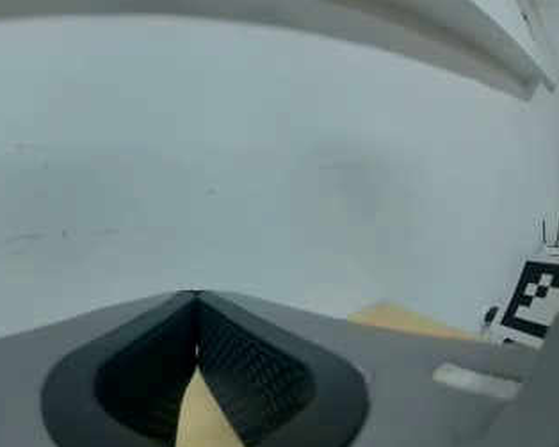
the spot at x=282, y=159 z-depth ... 48 cm
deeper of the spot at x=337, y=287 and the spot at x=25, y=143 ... the spot at x=337, y=287
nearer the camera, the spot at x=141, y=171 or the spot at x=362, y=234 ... the spot at x=141, y=171
